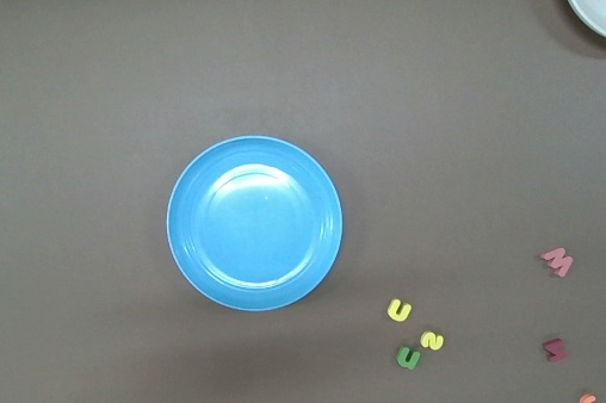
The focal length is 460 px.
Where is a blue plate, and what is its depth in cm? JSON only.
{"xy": [254, 221], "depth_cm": 54.0}
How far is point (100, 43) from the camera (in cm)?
52.1
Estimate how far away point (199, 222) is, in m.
0.538
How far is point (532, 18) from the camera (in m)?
0.515
